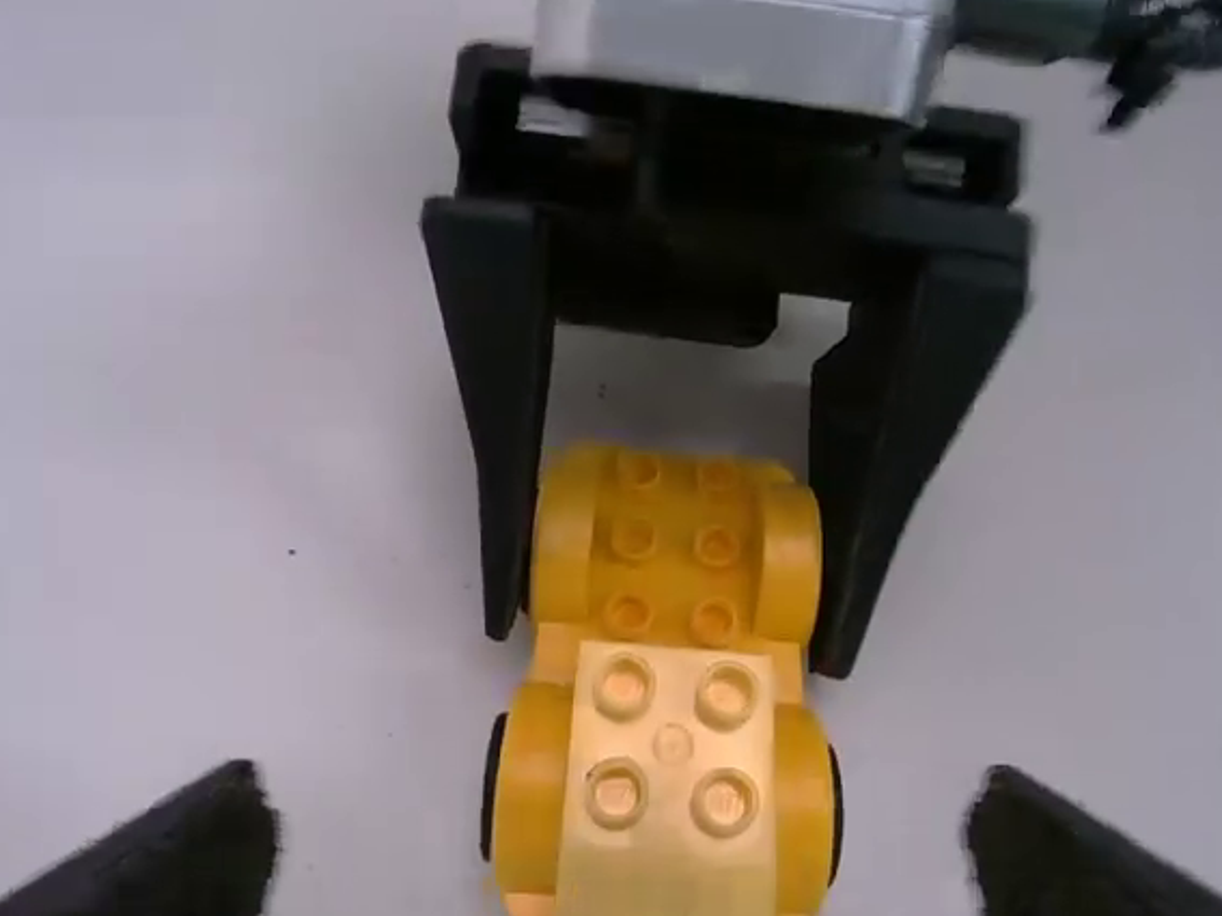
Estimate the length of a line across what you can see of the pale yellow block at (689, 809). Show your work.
Real size ≈ 3.2 cm
Endpoints: (565, 800), (773, 816)
Apparent size = √((773 - 565)² + (816 - 800)²) = 209 px
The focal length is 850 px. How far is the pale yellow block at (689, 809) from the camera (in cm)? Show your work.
Depth = focal length × real size / apparent size = 850 × 3.2 / 209 = 13.0 cm
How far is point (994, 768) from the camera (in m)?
0.169
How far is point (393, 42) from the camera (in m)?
0.290
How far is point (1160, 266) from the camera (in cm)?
24.8
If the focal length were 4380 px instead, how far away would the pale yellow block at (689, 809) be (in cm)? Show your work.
Depth = focal length × real size / apparent size = 4380 × 3.2 / 209 = 67.1 cm
